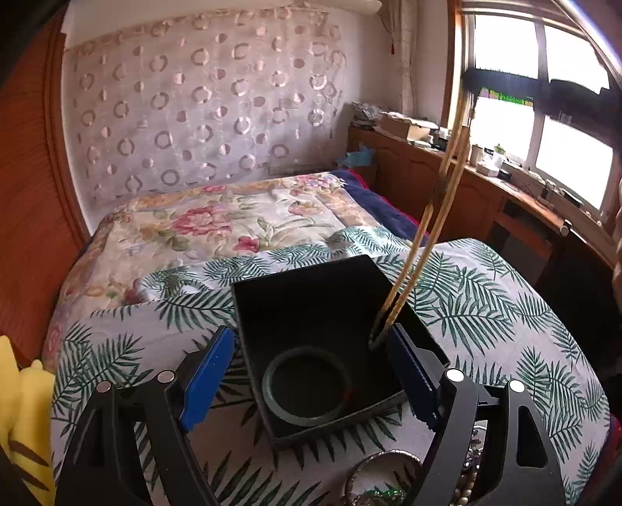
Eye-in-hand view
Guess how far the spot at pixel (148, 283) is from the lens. Maybe 54.9 centimetres.
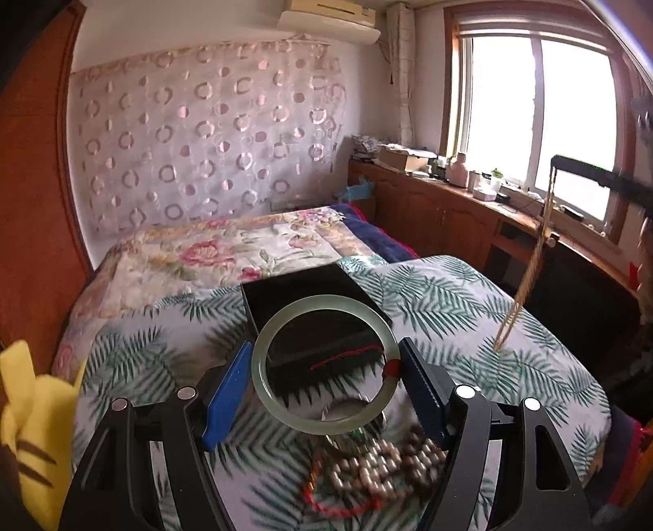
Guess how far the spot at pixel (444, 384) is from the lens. Maybe 7.9 centimetres.
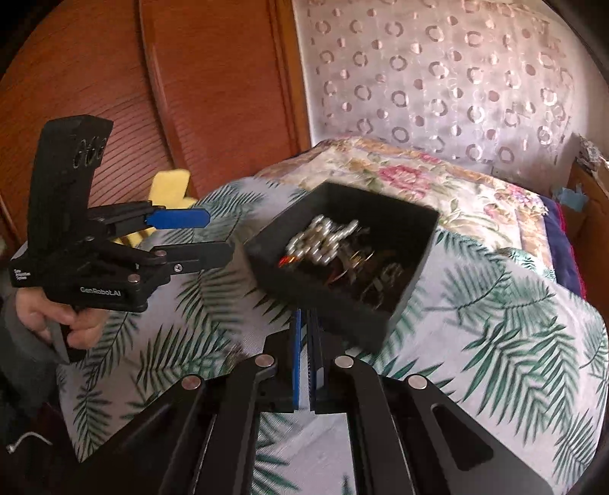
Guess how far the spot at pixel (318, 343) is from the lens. Maybe 9.0 centimetres.
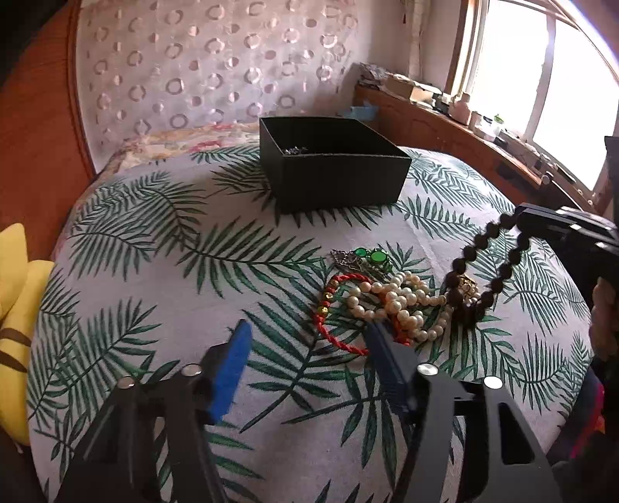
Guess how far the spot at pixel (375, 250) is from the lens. Maybe 18.0 centimetres.
